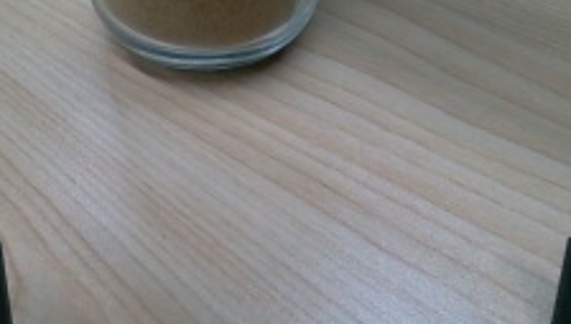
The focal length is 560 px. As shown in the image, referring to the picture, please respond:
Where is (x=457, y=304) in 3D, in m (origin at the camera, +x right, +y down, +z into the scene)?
(0.039, 0.033, 0.128)

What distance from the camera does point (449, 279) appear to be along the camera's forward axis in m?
0.132

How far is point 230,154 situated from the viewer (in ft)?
0.502

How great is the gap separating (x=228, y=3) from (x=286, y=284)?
0.254 ft

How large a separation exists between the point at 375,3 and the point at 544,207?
0.313 feet

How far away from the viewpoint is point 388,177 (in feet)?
0.499

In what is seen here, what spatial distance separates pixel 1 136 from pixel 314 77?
3.72 inches

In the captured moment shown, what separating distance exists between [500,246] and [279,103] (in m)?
0.072

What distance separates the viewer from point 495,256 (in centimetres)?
13.7

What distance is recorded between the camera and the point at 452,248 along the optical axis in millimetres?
138

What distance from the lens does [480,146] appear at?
163 mm

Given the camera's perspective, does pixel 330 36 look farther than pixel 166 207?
Yes

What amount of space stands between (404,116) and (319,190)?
0.039m

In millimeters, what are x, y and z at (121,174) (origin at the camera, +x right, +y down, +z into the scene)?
(-44, 3, 144)

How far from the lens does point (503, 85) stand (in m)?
0.182

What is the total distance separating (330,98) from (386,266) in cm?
5.9

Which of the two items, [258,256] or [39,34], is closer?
[258,256]

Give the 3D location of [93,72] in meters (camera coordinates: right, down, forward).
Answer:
(-0.060, -0.028, 0.171)

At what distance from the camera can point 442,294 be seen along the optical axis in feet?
0.423

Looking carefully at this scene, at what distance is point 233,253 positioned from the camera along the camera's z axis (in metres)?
0.131
